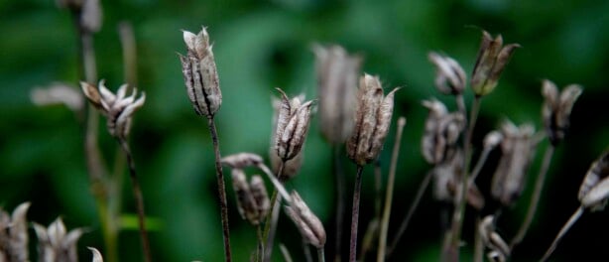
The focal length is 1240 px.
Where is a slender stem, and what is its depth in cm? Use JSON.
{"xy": [464, 186], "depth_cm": 27.0}
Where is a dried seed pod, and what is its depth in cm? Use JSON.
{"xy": [336, 90], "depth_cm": 29.3}
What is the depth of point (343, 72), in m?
0.293
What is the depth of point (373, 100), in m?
0.236
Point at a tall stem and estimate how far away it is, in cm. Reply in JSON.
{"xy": [534, 197], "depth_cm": 28.6}
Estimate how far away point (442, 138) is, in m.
0.278
